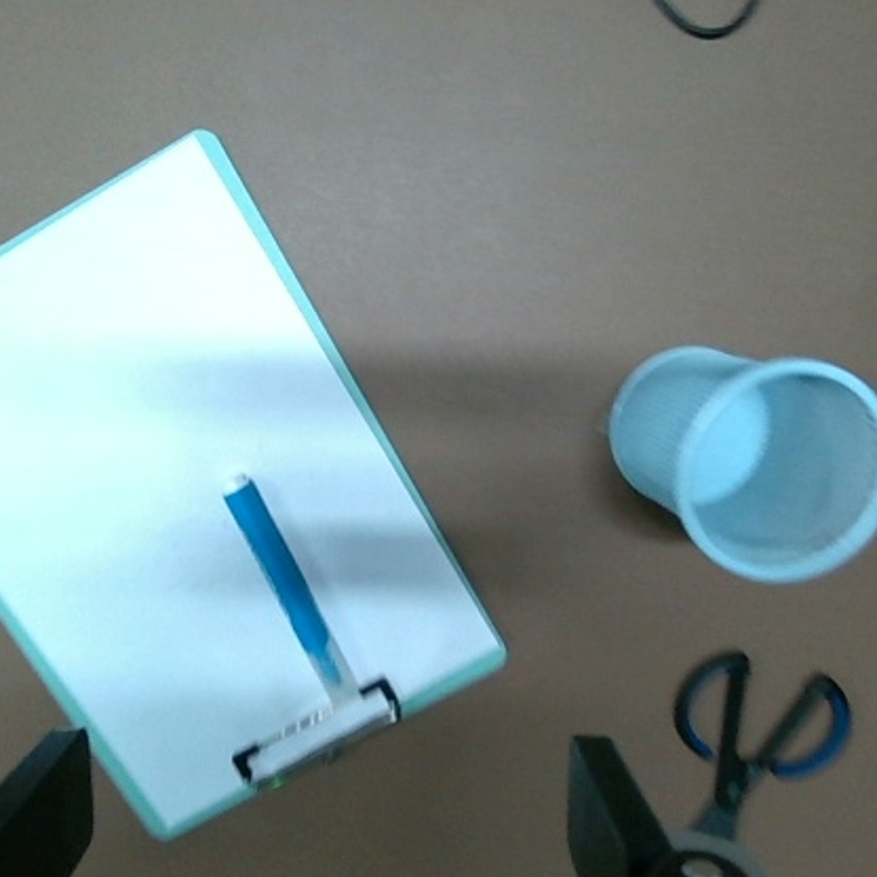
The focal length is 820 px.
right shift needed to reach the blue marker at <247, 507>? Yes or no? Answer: no
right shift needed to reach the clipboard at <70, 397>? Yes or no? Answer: no
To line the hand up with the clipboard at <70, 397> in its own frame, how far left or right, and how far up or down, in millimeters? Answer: left by 145; up by 62
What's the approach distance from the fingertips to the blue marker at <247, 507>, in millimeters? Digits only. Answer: 241
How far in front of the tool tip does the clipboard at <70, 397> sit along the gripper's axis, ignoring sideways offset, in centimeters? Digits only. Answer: 24.9
